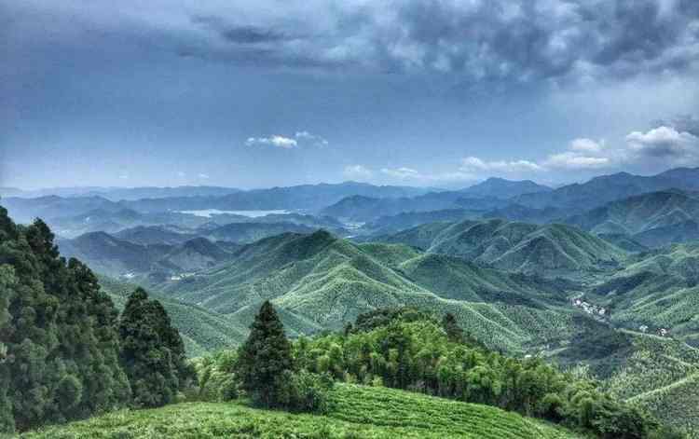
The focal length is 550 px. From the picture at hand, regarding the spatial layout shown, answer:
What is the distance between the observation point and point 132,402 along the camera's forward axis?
59750 millimetres

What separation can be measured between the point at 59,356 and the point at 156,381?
42.1 ft

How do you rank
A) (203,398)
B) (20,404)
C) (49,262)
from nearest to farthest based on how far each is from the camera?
1. (20,404)
2. (49,262)
3. (203,398)

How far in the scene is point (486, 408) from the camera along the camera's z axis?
71.9 meters

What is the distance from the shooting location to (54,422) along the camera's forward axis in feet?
163

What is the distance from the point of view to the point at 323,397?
65500 mm

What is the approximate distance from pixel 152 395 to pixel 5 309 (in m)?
20.3

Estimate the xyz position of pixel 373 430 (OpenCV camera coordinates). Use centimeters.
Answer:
(243, 2155, 5666)

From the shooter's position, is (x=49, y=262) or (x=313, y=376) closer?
(x=49, y=262)

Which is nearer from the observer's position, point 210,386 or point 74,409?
point 74,409

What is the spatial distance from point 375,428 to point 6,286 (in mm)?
37861

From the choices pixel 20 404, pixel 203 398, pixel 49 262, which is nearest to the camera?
pixel 20 404

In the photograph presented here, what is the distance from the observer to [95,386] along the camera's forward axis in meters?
54.7

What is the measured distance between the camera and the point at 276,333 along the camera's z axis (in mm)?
67000

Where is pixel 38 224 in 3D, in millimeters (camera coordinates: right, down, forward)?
(-33226, 498, 59188)

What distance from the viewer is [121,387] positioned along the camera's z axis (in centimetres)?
5781

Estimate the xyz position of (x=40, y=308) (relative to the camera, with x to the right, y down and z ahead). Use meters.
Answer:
(-28.88, 8.28, 51.75)

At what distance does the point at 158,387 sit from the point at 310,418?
17792 mm

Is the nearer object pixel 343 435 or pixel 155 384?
pixel 343 435

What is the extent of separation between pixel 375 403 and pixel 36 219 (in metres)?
43.6

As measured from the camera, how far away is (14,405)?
46.2 m

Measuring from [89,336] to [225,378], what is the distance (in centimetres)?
1961

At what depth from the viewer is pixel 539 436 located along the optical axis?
67688 millimetres
